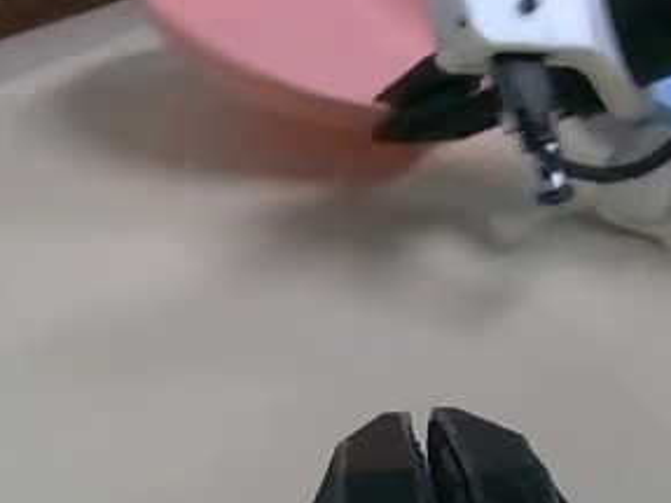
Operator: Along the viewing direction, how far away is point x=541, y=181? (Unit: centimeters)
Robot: About 30.5 centimeters
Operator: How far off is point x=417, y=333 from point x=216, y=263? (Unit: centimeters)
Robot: About 8.8 centimeters
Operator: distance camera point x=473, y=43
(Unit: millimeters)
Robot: About 300 millimeters
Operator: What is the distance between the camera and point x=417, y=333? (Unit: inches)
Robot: About 12.4 inches
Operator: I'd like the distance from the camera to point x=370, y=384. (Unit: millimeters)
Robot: About 290 millimeters
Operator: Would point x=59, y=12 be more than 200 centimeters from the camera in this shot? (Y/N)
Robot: N
